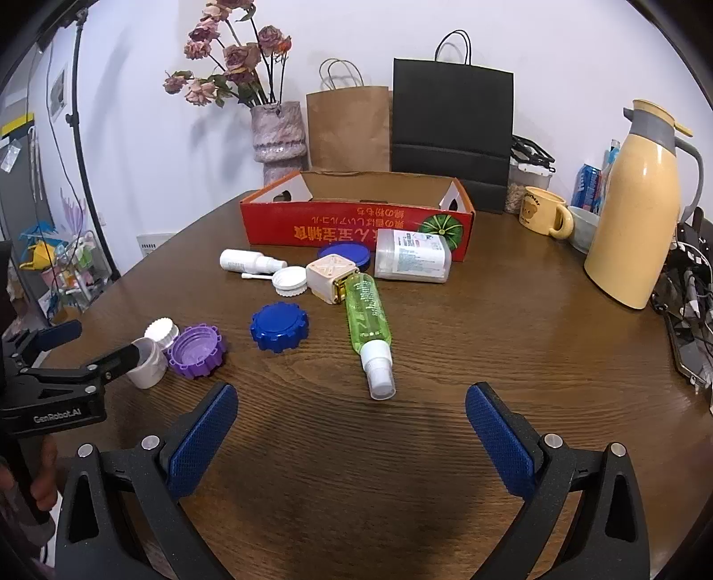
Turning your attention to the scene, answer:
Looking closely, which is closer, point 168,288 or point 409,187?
point 168,288

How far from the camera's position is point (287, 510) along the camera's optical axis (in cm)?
12.5

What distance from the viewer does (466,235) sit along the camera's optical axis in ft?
1.032

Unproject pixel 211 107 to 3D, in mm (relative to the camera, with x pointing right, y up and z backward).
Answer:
(-432, 596, -595)

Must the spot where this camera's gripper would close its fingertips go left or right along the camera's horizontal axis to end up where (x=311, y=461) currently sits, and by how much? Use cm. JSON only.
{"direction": "left", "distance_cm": 2.8}

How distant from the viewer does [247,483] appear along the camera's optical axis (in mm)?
137

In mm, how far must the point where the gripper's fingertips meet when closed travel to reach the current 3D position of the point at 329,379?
82

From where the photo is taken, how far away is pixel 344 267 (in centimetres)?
27.4

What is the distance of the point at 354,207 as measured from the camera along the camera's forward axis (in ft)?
1.071

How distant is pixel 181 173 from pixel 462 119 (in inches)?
35.28

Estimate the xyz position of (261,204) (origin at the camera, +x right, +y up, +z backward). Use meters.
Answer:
(-0.128, 0.137, -0.352)

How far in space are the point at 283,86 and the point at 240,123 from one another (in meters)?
0.172

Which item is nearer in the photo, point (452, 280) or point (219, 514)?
point (219, 514)

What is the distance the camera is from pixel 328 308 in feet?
0.897

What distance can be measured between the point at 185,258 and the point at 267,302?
0.222 metres

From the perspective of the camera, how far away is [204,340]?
0.717 ft

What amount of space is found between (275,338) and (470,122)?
532 millimetres

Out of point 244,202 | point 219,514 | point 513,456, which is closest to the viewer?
point 513,456

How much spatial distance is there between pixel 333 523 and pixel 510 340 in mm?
215

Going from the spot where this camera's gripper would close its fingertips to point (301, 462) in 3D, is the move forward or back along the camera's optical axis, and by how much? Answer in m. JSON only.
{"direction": "forward", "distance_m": 0.023}

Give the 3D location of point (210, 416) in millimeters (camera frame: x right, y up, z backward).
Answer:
(-49, -39, -79)

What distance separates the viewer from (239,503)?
125mm

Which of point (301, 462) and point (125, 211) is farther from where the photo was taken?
point (125, 211)

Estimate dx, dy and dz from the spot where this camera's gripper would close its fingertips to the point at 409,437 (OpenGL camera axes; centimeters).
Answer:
(3.7, -5.3, -3.4)

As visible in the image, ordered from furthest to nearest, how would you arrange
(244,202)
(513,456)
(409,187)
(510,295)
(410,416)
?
(409,187) → (244,202) → (510,295) → (410,416) → (513,456)

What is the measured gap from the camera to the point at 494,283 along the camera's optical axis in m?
0.301
